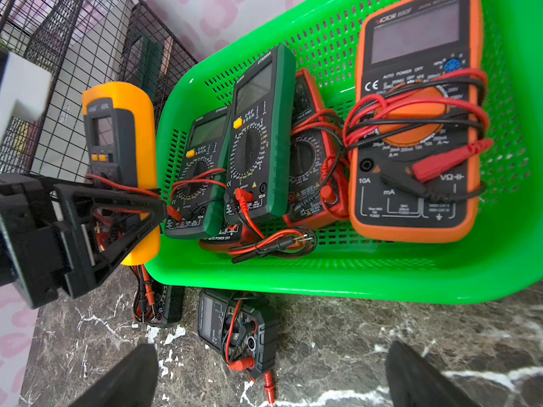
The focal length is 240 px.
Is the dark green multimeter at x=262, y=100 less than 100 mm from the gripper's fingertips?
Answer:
no
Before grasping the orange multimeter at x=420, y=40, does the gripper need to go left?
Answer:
no
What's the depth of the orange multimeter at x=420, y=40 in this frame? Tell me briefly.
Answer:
177 mm from the camera.
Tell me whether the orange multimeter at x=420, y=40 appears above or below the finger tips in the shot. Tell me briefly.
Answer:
The orange multimeter at x=420, y=40 appears above the finger tips in the shot.
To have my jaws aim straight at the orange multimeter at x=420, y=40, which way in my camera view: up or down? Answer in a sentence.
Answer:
Move up in the image.
